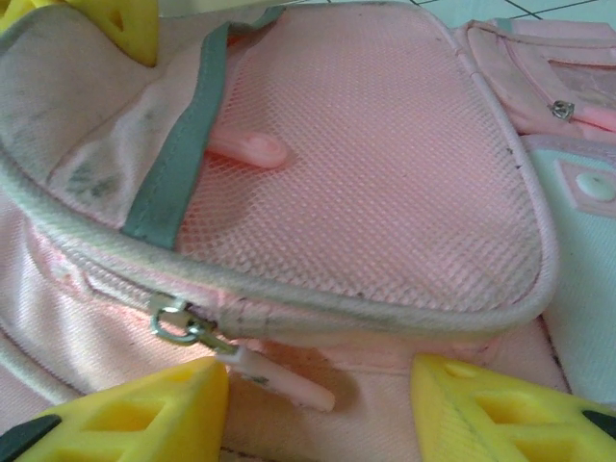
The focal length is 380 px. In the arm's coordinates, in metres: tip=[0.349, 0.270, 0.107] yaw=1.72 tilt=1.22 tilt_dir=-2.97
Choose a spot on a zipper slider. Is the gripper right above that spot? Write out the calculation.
Zipper slider: at (167, 308)
Where the gripper would land: (316, 375)
Gap right in the image ≈ -0.029 m
Gap up in the image ≈ 0.003 m
Image right, in the arm's axes = (cos(yaw), sin(yaw)) = (cos(1.72), sin(1.72)) = (-0.149, 0.989)
Image up, in the arm's axes = (-sin(yaw), cos(yaw)) = (-0.989, -0.149)
Move = gap right × image right + gap up × image up = -0.029 × (-0.149, 0.989) + 0.003 × (-0.989, -0.149) = (0.001, -0.029) m
Target = tip + move = (0.349, 0.270) + (0.001, -0.029) = (0.350, 0.241) m
Length of the move = √(0.001² + (-0.029)²) = 0.029 m
Lined up (within 0.02 m)? 0.029 ≥ 0.02, so no
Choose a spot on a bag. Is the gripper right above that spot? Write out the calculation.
Bag: at (551, 69)
Where the gripper would land: (316, 375)
Gap right in the image ≈ 0.138 m
Gap up in the image ≈ 0.179 m
Image right, in the arm's axes = (cos(yaw), sin(yaw)) = (cos(1.72), sin(1.72)) = (-0.149, 0.989)
Image up, in the arm's axes = (-sin(yaw), cos(yaw)) = (-0.989, -0.149)
Move = gap right × image right + gap up × image up = 0.138 × (-0.149, 0.989) + 0.179 × (-0.989, -0.149) = (-0.198, 0.110) m
Target = tip + move = (0.349, 0.270) + (-0.198, 0.110) = (0.151, 0.380) m
Length of the move = √((-0.198)² + 0.110²) = 0.227 m
Lined up (within 0.02 m)? 0.227 ≥ 0.02, so no
